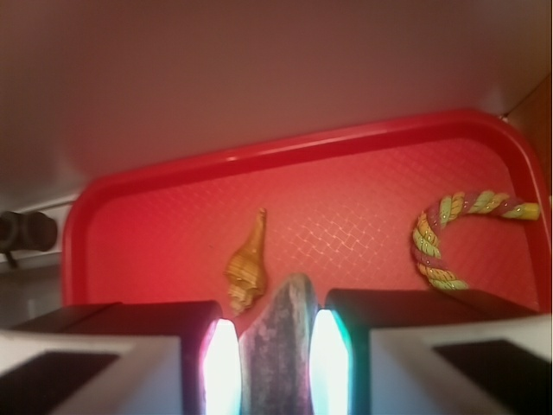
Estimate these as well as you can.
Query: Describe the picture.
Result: A gripper is over a red tray holding a tan spiral seashell and a curved, multicoloured twisted rope, with a greyish object between the gripper's fingers.
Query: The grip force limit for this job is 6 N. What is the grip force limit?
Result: 6 N
Query: how much farther is pixel [254, 236] compared to pixel [269, 100]
Give it in cm.
Result: 4.7 cm
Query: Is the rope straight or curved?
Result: Curved
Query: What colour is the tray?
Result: The tray is red.
